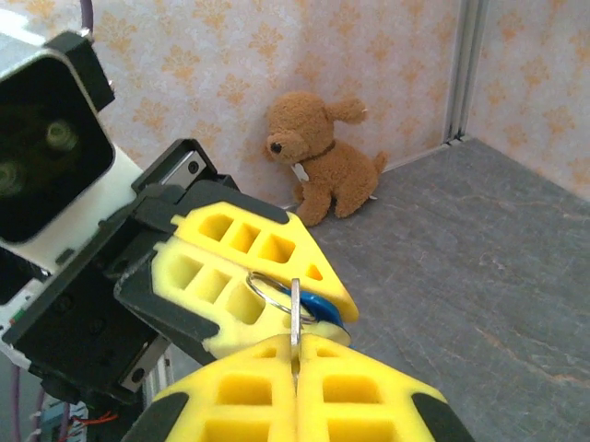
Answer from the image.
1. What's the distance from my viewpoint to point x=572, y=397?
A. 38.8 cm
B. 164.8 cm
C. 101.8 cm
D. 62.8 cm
A
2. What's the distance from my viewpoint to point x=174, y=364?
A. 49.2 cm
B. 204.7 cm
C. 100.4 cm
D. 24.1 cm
A
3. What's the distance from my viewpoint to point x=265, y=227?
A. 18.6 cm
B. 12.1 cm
B
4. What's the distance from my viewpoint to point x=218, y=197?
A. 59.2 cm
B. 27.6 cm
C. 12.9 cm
C
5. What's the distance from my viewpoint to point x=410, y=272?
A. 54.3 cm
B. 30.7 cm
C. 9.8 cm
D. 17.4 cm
A
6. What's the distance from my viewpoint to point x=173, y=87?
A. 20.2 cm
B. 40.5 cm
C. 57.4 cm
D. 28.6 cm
C
